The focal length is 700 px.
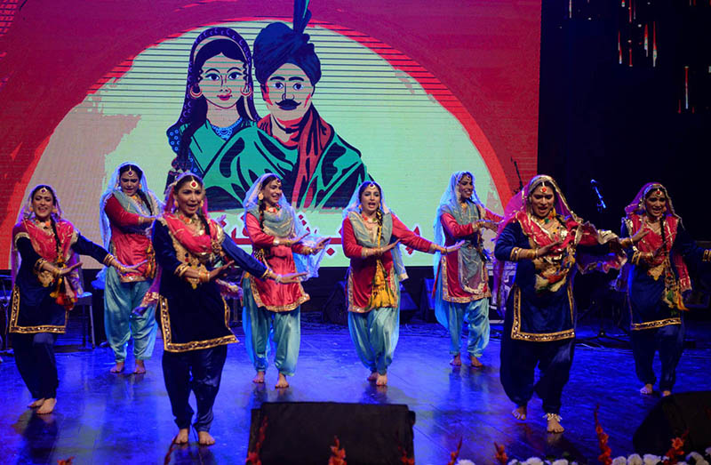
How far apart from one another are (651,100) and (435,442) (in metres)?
6.81

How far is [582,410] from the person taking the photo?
4.55m

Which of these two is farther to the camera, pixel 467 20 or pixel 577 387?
pixel 467 20

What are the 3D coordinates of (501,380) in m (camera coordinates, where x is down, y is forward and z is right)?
(0.92, 4.34, 0.91)

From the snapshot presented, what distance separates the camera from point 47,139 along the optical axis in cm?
755

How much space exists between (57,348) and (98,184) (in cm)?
188

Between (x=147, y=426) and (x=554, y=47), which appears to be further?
(x=554, y=47)

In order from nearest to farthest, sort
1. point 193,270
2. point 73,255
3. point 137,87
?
point 193,270
point 73,255
point 137,87

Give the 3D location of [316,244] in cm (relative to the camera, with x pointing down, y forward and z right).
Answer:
(9, 519, -29)

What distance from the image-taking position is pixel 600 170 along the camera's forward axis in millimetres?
8992

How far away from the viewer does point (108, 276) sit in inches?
224

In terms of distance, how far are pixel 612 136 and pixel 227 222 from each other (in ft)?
16.5

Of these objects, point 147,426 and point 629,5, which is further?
point 629,5

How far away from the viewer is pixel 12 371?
5.80m

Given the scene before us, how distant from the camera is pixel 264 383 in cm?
532

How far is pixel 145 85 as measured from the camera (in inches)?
304

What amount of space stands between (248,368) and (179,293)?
7.63 ft

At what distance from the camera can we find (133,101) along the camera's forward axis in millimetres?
7691

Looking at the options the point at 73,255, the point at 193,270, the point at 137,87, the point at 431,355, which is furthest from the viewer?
the point at 137,87

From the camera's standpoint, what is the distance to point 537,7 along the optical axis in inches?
328

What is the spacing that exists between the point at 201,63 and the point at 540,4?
161 inches

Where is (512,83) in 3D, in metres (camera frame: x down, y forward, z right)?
(-1.79, 8.34, 1.88)

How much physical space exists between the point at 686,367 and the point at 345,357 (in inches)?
118
